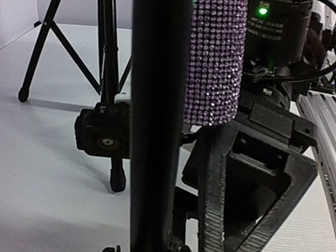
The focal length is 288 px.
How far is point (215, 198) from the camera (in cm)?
12.6
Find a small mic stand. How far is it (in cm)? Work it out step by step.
Position in the image: (155, 83)
Edges: (131, 115), (181, 118)
Span in the image = √((181 − 131)² + (118 − 115)²) = 50 px
True span ≈ 1.0 cm
Depth = focal length × true span ÷ span in the image = 288 × 1.0 ÷ 50 = 5.8 cm
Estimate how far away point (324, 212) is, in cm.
29.8
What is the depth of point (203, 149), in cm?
13.8
